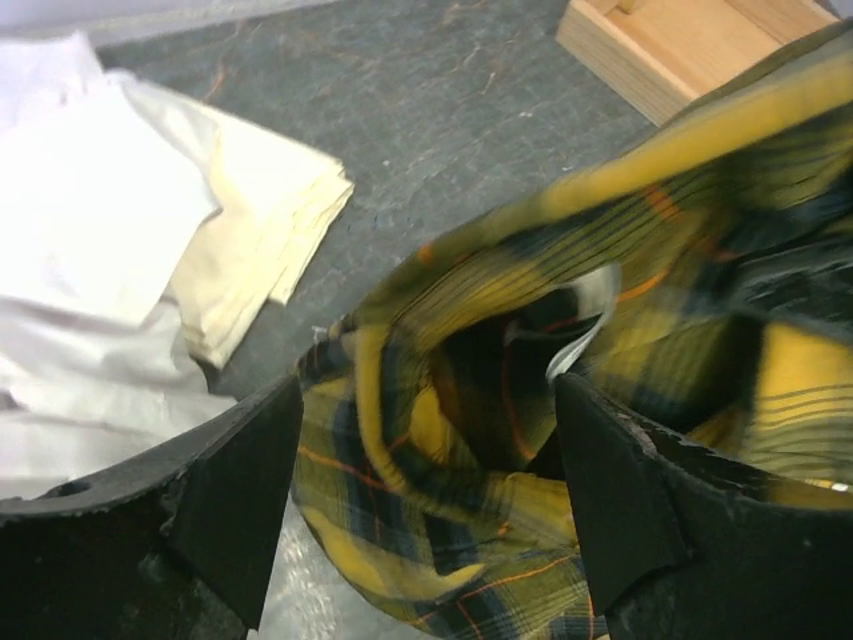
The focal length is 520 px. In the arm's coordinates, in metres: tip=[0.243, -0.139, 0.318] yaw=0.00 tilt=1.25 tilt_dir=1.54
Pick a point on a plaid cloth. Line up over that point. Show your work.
Plaid cloth: pixel (431, 494)
Spot straight below the gripper: (394, 473)
Gap right in the picture ≈ 0.005 m
Gap up in the picture ≈ -0.028 m
Picture right, in the arm's axes = (cos(yaw), sin(yaw)) = (cos(0.00), sin(0.00)) = (1.000, 0.000)
Picture up, in the arm's axes = (-sin(yaw), cos(yaw)) = (0.000, 1.000)
Move = gap right * picture right + gap up * picture up = 0.005 * (1.000, 0.000) + (-0.028) * (0.000, 1.000) = (0.005, -0.028) m
Target = tip + move = (0.243, -0.139) + (0.005, -0.028) = (0.248, -0.167) m
Distance to move = sqrt(0.005^2 + (-0.028)^2) = 0.028 m
Already lined up (within 0.02 m)? 0.028 >= 0.02, so no
